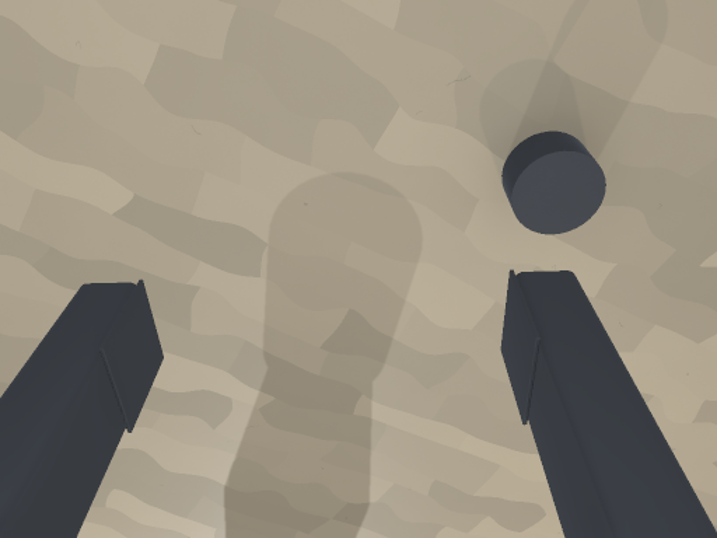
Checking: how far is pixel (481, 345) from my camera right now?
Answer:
10.8 inches.
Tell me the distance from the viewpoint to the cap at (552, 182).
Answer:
8.2 inches.
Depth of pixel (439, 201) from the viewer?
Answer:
9.2 inches.
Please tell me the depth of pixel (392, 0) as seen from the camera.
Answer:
7.6 inches.
